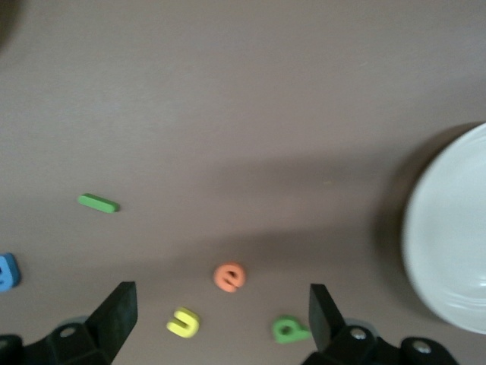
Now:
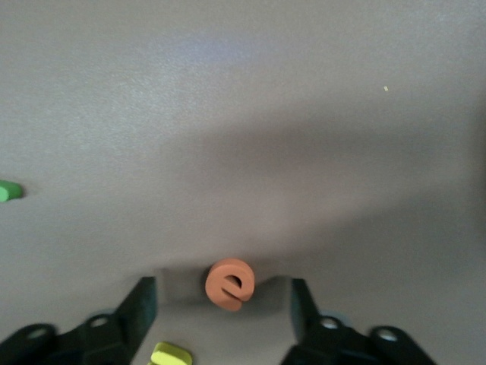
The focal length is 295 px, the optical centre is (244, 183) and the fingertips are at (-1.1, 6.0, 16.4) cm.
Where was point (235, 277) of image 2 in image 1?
[233, 272]
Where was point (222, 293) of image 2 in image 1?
[224, 280]
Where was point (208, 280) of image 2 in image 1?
[217, 272]
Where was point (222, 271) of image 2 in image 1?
[224, 268]
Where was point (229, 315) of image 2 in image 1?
[228, 295]
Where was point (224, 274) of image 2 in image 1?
[225, 270]
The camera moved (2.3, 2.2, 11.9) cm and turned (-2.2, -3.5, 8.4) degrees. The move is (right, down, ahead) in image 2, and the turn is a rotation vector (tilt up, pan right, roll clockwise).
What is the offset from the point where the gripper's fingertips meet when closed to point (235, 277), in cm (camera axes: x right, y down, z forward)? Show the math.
Same point in image 1: (233, 272)
Lens distortion: small
With the camera's turn undone = (233, 272) rotated by (2.2, 3.5, -8.4) degrees = (263, 259)
Parallax in x = 263 − 235 = 28 px
Pixels from centre = 263 − 244 = 19 px
Depth = (focal length × move right − pixels from centre × move ahead) / parallax = (295 × 2.3 − 19 × 11.9) / 28 = (678.5 − 226.1) / 28 = 452.4 / 28 = 16.2 cm
Right of the camera = (x − centre x) × depth / focal length = (235 − 244) × 16.2 / 295 = -0.5 cm
Down from the camera = (y − centre y) × depth / focal length = (277 − 183) × 16.2 / 295 = 5.2 cm
From the fingertips = (right, down, depth) − fingertips = (-0.5, 5.2, 16.2) − (-1.1, 6.0, 16.4) = (0.6, -0.8, -0.2) cm
Would the fingertips close on that exact spot? yes
